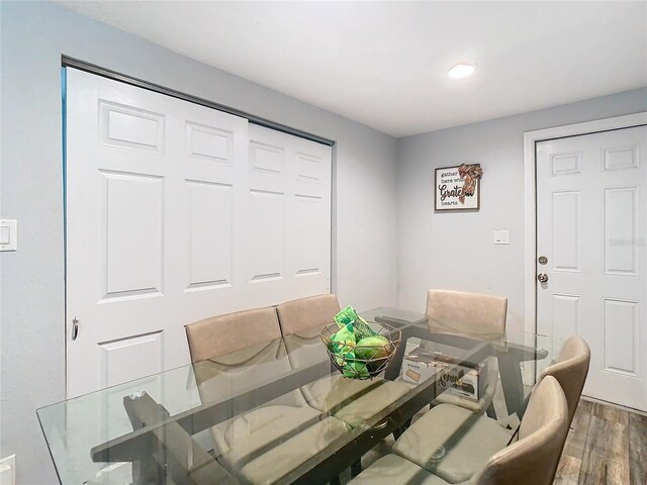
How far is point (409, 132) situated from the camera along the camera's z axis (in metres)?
3.30

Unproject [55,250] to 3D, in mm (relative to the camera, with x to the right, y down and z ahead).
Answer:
(-1163, 33, 1448)

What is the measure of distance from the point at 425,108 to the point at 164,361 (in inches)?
99.2

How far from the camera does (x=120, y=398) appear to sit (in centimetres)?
124

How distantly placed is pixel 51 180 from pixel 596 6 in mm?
2459

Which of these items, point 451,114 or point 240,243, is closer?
point 240,243

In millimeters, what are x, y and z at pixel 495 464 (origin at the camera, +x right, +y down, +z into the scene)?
(328, 422, 635)

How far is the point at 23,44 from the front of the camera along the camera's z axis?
1368 millimetres

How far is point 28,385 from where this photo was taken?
1.38 m

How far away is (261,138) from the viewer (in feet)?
7.49

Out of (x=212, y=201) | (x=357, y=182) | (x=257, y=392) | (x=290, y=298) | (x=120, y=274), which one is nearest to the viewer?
(x=257, y=392)

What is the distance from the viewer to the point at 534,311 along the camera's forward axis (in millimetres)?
2709

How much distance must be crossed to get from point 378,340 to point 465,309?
120cm

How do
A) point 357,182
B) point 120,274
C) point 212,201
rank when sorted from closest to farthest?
1. point 120,274
2. point 212,201
3. point 357,182

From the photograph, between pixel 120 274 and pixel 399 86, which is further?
pixel 399 86

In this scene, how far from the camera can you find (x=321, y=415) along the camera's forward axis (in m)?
1.23

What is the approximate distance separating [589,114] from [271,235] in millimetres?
2504

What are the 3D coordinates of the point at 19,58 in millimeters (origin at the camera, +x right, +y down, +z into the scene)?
(-1236, -751, 1359)

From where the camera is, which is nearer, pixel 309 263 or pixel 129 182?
pixel 129 182

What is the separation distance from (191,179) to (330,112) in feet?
4.35

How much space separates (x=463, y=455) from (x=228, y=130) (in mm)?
2007

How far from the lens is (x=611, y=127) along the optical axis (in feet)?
7.83

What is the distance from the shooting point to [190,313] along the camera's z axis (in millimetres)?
1905
